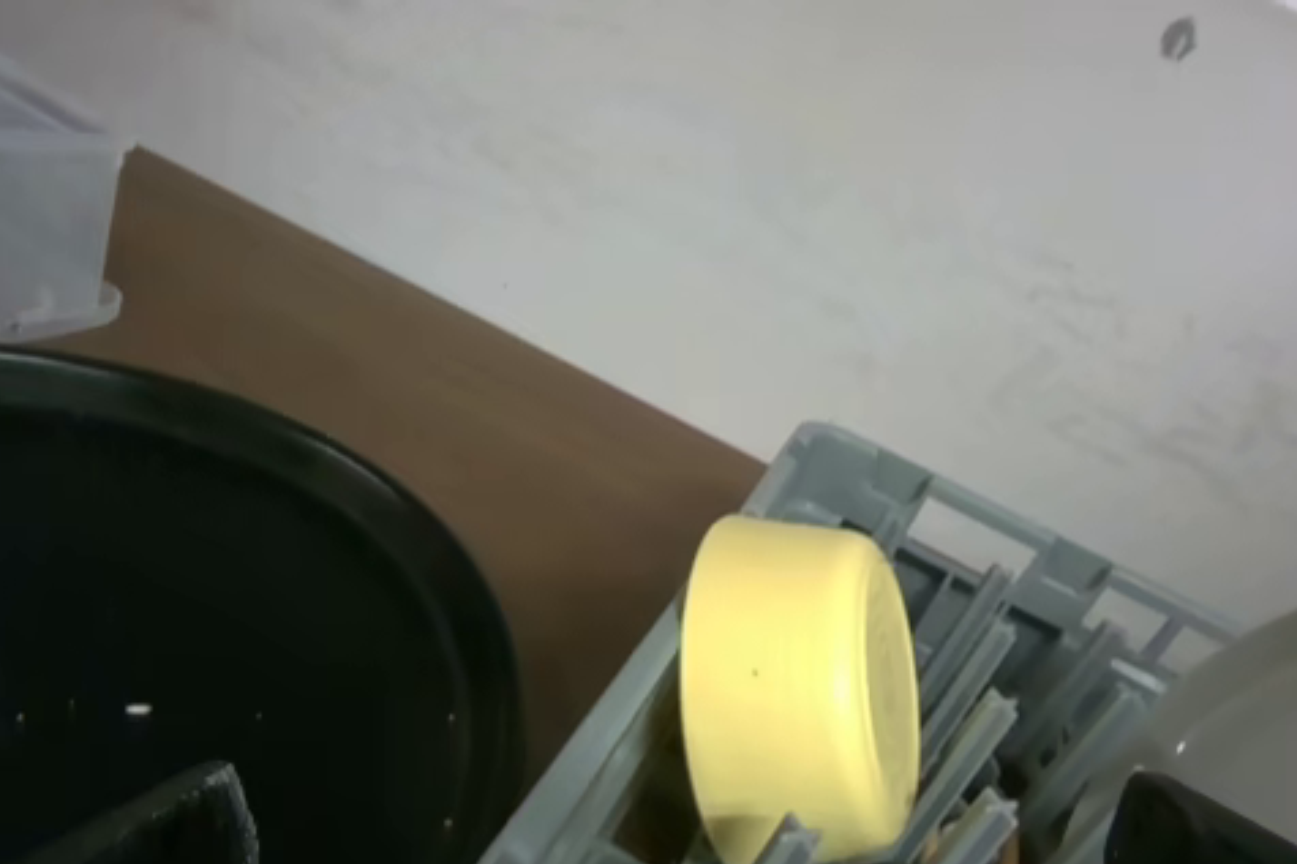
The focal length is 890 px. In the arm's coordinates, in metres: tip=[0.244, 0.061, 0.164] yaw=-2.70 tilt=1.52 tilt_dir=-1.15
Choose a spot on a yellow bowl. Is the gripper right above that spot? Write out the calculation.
Yellow bowl: pixel (799, 685)
Spot straight below the gripper: below the picture
Error right in the picture ≈ 0.063 m
Error up in the picture ≈ 0.122 m
Picture right, in the arm's axes = (cos(yaw), sin(yaw)) = (cos(-2.70), sin(-2.70)) = (-0.904, -0.427)
Picture up, in the arm's axes = (-sin(yaw), cos(yaw)) = (0.427, -0.904)
Move = error right × picture right + error up × picture up = 0.063 × (-0.904, -0.427) + 0.122 × (0.427, -0.904) = (-0.005, -0.137) m
Goal = tip + move = (0.244, 0.061) + (-0.005, -0.137) = (0.239, -0.076) m
Distance to move = √((-0.005)² + (-0.137)²) = 0.137 m
Lined up (within 0.02 m)? 0.137 ≥ 0.02, so no
